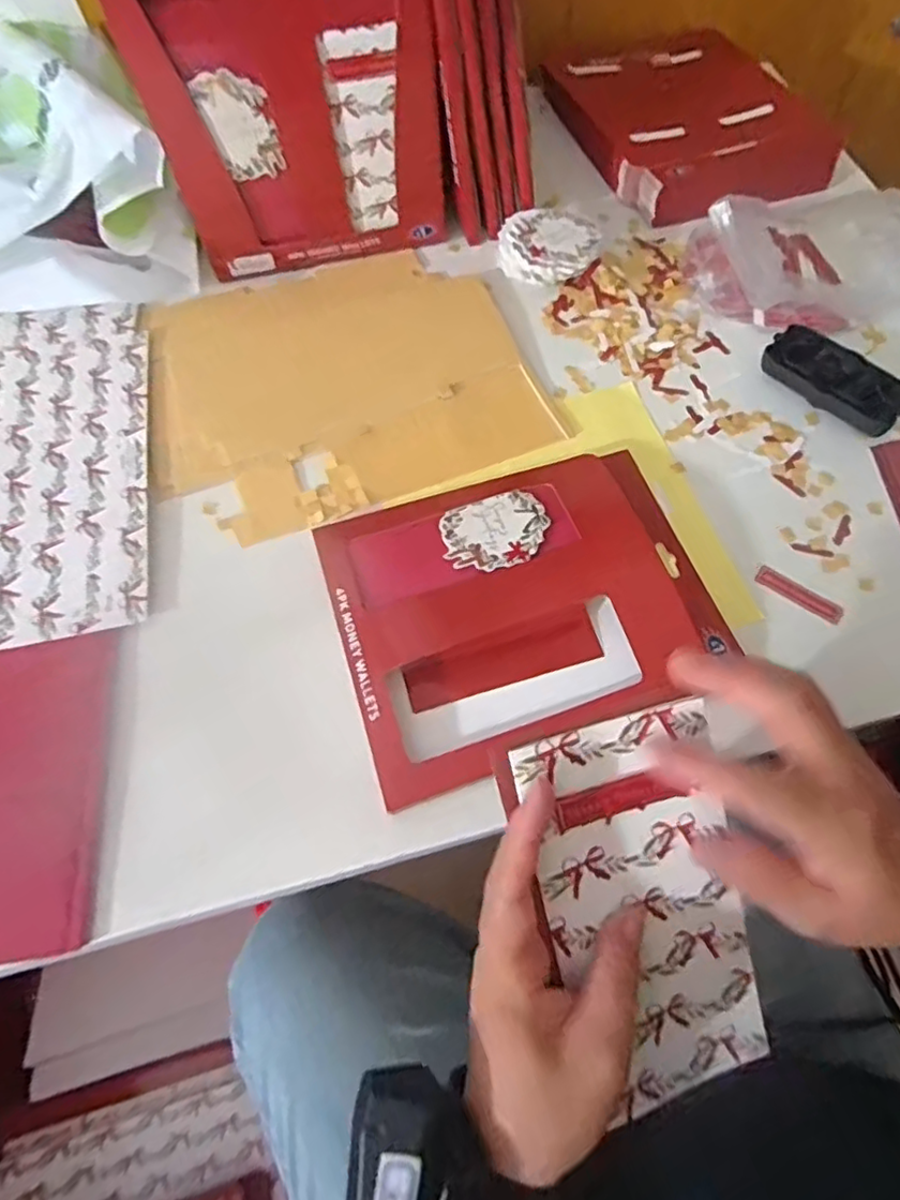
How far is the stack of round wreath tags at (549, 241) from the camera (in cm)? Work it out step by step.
Endpoints: (496, 246), (602, 246)
Actual size: about 9.0 cm
Size in the image = 602 - 496 = 106 px
Focal length: about 660 px
Depth = focal length * actual size / size in the image = 660 * 9.0 / 106 = 56.0 cm
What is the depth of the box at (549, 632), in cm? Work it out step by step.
Endpoints: (350, 677), (702, 579)
Actual size: about 23.6 cm
Size in the image = sqrt((702 - 350)^2 + (677 - 579)^2) = 365 px
Depth = focal length * actual size / size in the image = 660 * 23.6 / 365 = 42.7 cm
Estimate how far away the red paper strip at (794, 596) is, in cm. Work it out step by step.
Endpoints: (757, 571), (842, 618)
Actual size: about 6.6 cm
Size in the image = sqrt((842 - 757)^2 + (618 - 571)^2) = 97 px
Depth = focal length * actual size / size in the image = 660 * 6.6 / 97 = 44.9 cm
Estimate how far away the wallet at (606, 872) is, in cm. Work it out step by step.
Endpoints: (598, 722), (699, 1084)
Actual size: about 16.4 cm
Size in the image = sqrt((699 - 598)^2 + (1084 - 722)^2) = 376 px
Depth = focal length * actual size / size in the image = 660 * 16.4 / 376 = 28.8 cm
